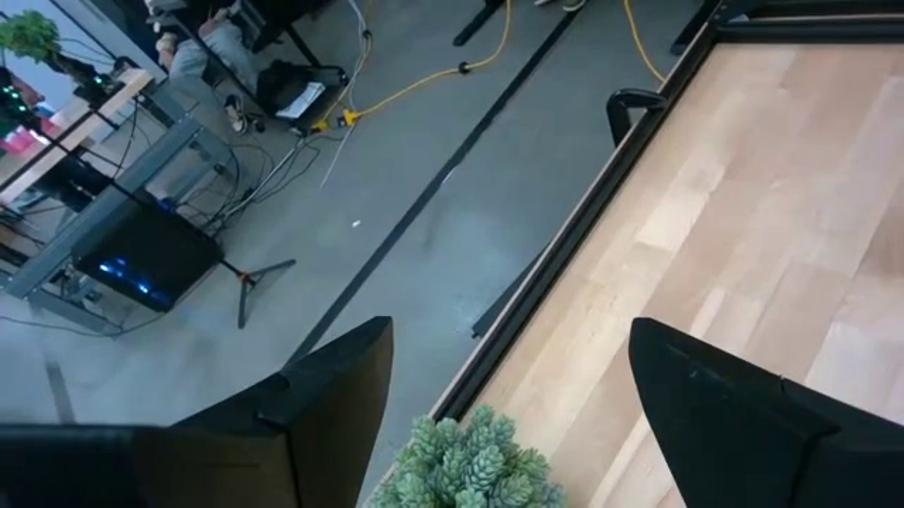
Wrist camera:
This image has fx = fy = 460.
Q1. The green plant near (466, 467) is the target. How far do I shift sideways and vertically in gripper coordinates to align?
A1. 0.1 inches left, 7.3 inches down

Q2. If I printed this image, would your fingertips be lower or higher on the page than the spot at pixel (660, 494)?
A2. higher

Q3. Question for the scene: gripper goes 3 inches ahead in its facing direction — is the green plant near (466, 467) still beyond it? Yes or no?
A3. yes

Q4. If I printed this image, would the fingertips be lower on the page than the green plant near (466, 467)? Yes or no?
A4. no

